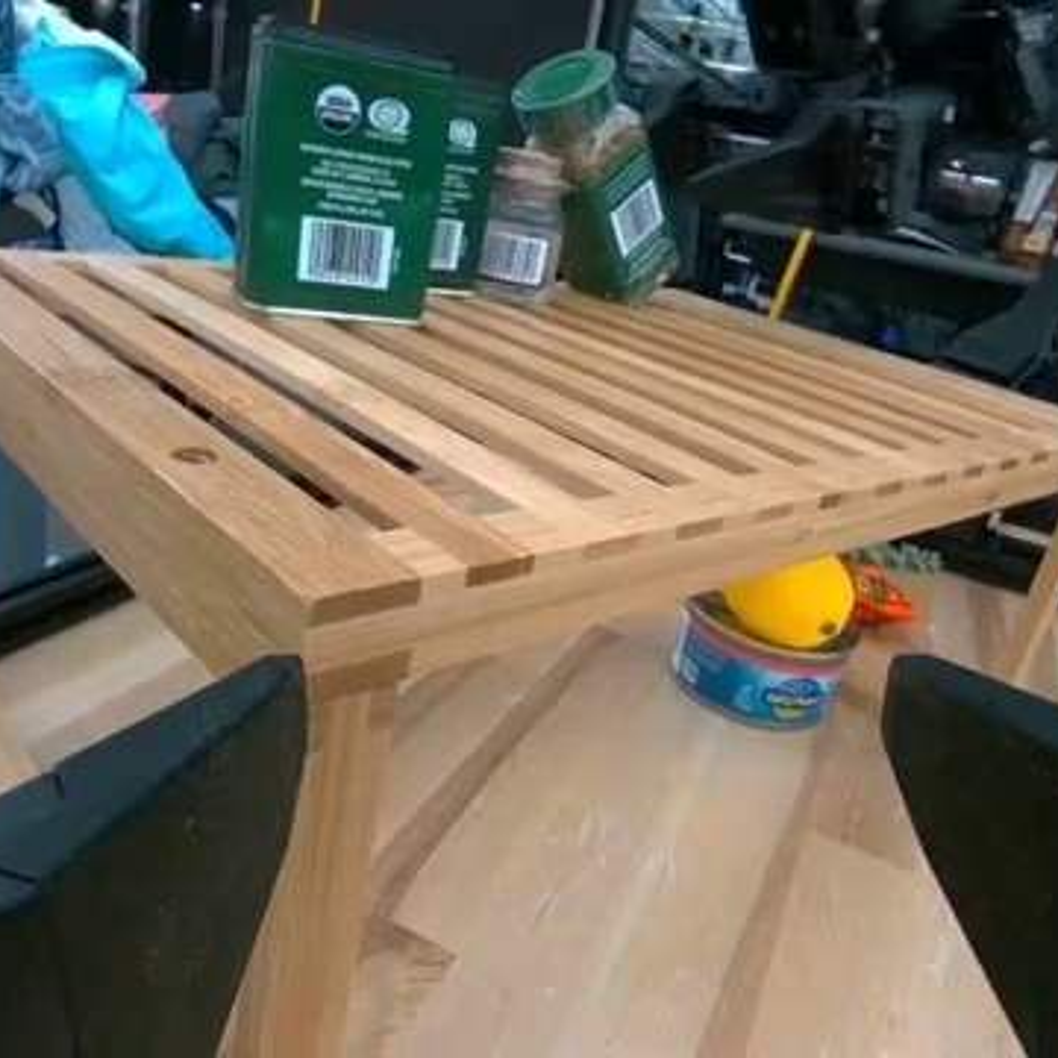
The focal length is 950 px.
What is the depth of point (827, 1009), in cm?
29.7
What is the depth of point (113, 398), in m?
0.197
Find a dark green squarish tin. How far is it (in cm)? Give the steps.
Location: (348, 98)
Edges: (244, 163), (443, 183)
Apparent size = √((443 − 244)² + (183 − 163)²) = 200 px
Actual size ≈ 6.2 cm
Distance = focal length × actual size / apparent size = 950 × 6.2 / 200 = 29.4 cm
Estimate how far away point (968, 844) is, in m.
0.090
